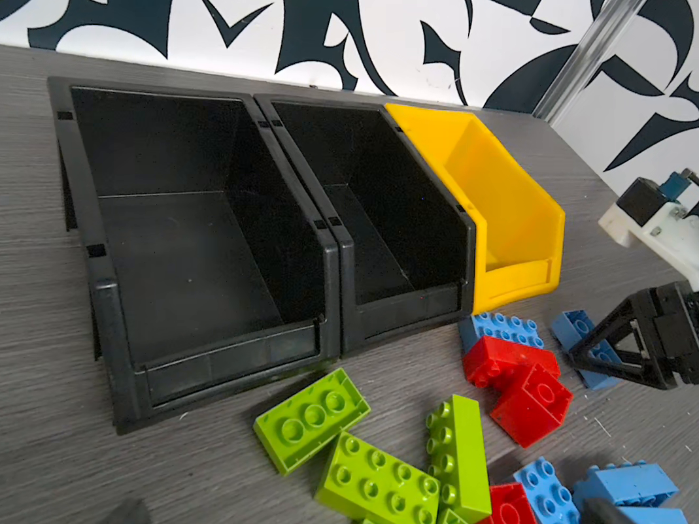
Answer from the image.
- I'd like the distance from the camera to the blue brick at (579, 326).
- 37.8 centimeters
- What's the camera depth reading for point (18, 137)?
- 32.7 centimeters
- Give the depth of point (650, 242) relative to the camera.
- 32.2 centimeters
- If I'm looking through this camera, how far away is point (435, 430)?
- 28.2 centimeters
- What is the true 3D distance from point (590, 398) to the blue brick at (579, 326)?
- 5.8 centimeters
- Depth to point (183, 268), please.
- 30.0 centimeters
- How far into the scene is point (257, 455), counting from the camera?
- 24.0 centimeters
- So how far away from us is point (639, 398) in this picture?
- 39.3 centimeters
